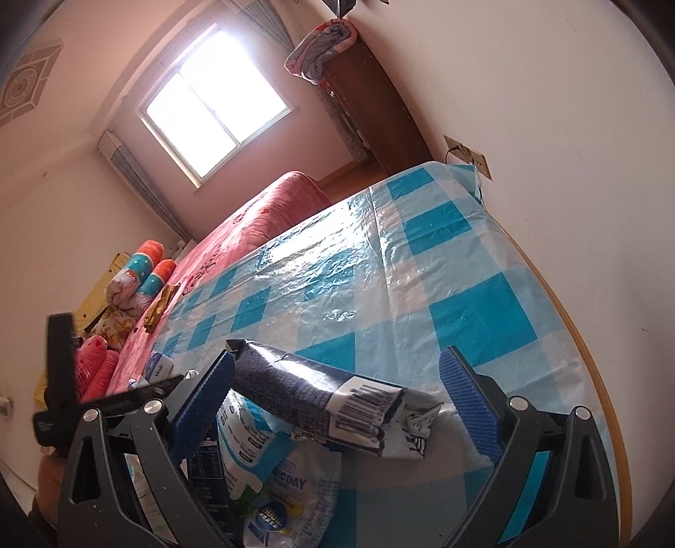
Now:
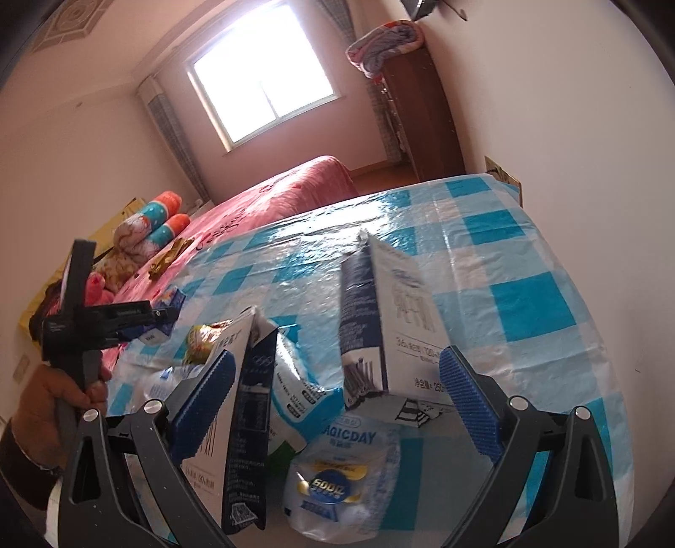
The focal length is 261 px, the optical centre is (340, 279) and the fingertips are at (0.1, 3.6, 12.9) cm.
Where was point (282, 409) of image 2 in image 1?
[236, 457]
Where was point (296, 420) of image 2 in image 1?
[250, 465]
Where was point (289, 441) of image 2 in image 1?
[249, 484]
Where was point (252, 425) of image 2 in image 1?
[211, 474]
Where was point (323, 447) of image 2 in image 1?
[271, 485]
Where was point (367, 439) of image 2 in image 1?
[298, 484]
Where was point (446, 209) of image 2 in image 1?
[386, 216]
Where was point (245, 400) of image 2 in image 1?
[201, 454]
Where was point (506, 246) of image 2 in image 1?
[450, 249]
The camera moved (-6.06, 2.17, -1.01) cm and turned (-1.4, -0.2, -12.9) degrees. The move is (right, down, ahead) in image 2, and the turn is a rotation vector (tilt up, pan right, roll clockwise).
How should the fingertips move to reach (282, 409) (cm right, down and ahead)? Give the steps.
Match in image 1: (236, 457)
Lens distortion: too large to triangulate
Estimated depth ≈ 12.9 cm
Right of the camera ≈ -3.2 cm
Down from the camera ≈ 7.3 cm
From the fingertips = (right, down, depth) − fingertips = (-3.2, 7.3, 12.9) − (0.1, 3.6, 12.9) = (-3.3, 3.7, 0.0) cm
Between the fingers? no
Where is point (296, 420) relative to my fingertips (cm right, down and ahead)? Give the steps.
Match in image 1: (250, 465)
Lens distortion: too large to triangulate
Estimated depth ≈ 12.6 cm
Right of the camera ≈ -2.4 cm
Down from the camera ≈ 7.8 cm
From the fingertips = (right, down, depth) − fingertips = (-2.4, 7.8, 12.6) − (0.1, 3.6, 12.9) = (-2.5, 4.2, -0.3) cm
Between the fingers? no
